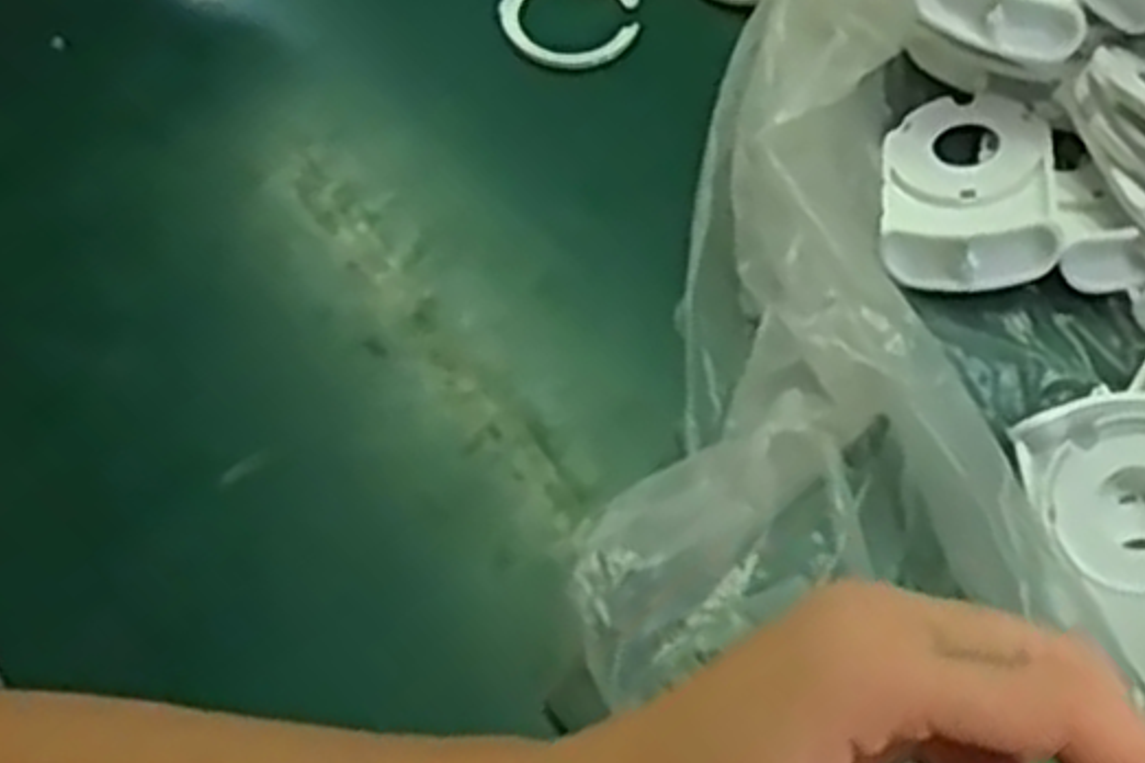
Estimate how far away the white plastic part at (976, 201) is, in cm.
49.5
